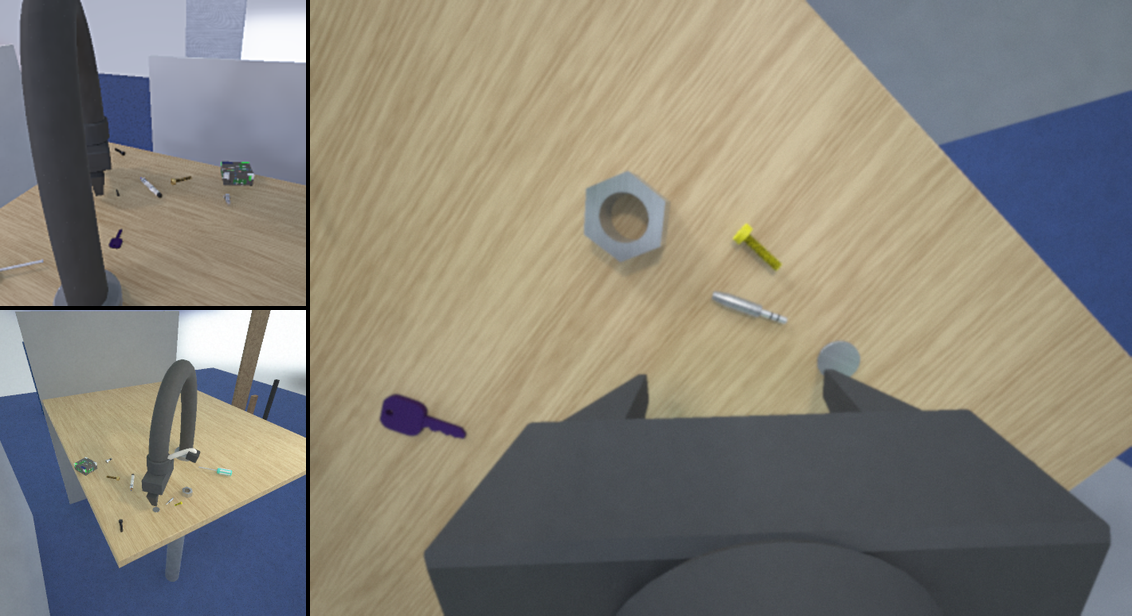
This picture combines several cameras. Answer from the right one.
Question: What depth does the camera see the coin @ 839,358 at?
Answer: ~0.178 m

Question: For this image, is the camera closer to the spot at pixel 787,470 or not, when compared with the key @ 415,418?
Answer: yes

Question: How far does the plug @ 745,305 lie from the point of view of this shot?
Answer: ~0.166 m

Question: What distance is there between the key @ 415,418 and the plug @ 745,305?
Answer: ~0.185 m

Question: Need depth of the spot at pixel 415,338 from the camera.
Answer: ~0.177 m

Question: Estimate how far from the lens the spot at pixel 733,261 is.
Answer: ~0.167 m

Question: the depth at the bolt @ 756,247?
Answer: ~0.158 m

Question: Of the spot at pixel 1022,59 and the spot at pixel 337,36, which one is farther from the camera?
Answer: the spot at pixel 1022,59

